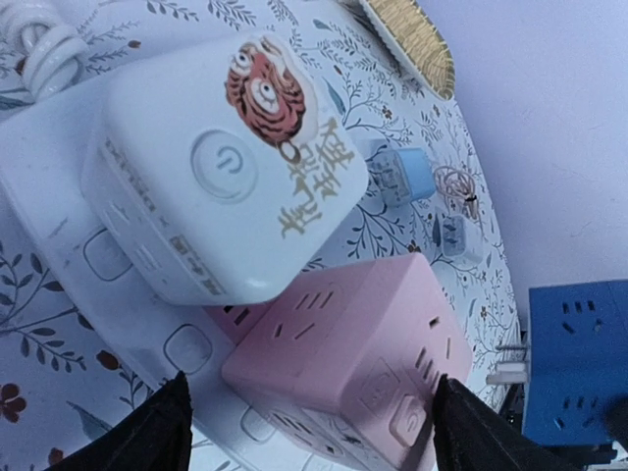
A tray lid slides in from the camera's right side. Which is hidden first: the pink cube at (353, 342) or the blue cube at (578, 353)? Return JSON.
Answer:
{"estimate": "the blue cube"}
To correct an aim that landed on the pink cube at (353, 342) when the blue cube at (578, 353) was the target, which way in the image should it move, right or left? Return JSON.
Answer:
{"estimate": "right"}
